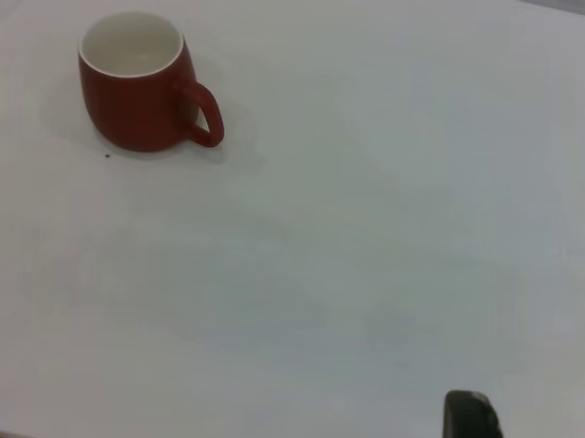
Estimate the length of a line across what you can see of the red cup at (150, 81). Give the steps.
True size: about 8.9 cm
Opposite edges: (82, 86), (194, 78)
Size in pixels = sqrt((194 - 82)^2 + (86 - 78)^2) = 112 px
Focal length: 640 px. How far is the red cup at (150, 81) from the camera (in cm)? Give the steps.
Depth = focal length * true size / size in pixels = 640 * 8.9 / 112 = 50.9 cm
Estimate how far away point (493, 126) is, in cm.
63.7
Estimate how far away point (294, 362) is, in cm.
49.5
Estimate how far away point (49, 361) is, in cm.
47.8
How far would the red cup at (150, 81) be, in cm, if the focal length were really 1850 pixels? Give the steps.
Depth = focal length * true size / size in pixels = 1850 * 8.9 / 112 = 147.0 cm
